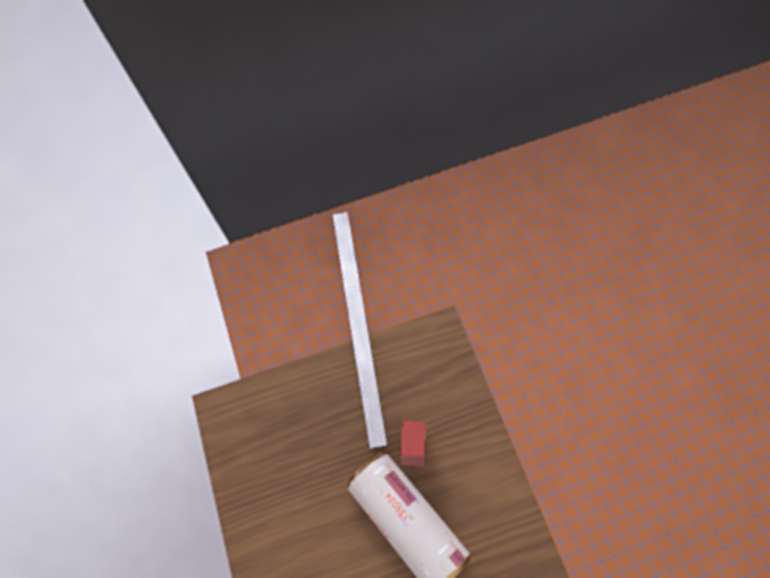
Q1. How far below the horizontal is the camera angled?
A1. 67°.

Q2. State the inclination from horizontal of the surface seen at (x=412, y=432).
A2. 0°.

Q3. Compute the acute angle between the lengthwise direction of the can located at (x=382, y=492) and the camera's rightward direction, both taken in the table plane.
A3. 50°.

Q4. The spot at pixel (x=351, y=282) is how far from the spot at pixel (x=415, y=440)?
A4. 220 mm.

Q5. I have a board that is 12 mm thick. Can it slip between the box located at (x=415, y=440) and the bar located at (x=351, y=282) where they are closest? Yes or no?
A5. Yes.

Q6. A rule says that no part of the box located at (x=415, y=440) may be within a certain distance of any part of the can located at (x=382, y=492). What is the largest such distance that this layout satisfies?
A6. 6 mm.

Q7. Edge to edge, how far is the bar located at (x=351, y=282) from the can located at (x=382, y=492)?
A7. 14 mm.

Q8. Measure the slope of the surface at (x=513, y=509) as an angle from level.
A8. 0°.

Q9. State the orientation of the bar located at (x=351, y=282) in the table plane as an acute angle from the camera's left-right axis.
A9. 80°.

